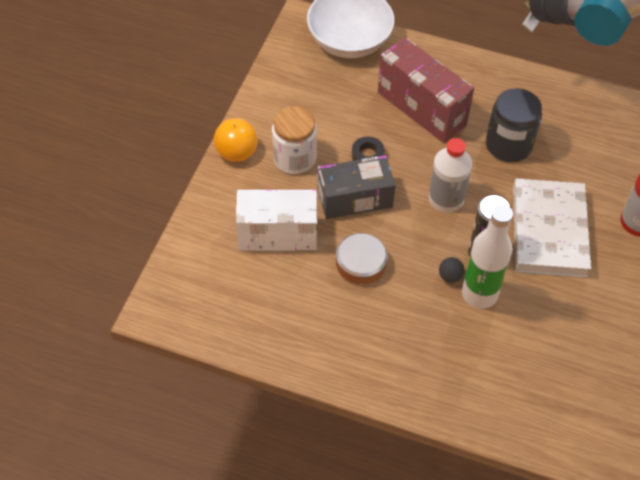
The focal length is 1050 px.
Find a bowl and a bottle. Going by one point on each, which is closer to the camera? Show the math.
Bowl: pixel (350, 26), depth ~ 205.1 cm
Bottle: pixel (489, 260), depth ~ 159.3 cm
Depths: 159.3 < 205.1
Closer: bottle
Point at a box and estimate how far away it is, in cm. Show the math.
Location: (356, 187)
Edge pixels: (319, 193), (393, 181)
Apparent size = sqrt((393 - 319)**2 + (193 - 181)**2) = 75 px
Physical size ~ 12.7 cm
Depth = focal length * physical size / apparent size = 1050 * 12.7 / 75 = 177.8 cm
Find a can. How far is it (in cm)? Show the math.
Location: (361, 258)
Edge pixels: (362, 233), (362, 284)
Apparent size = 284 - 233 = 51 px
Physical size ~ 8.8 cm
Depth = focal length * physical size / apparent size = 1050 * 8.8 / 51 = 181.2 cm
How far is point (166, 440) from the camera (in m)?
2.233
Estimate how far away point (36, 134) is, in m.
2.687
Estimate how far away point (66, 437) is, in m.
2.234
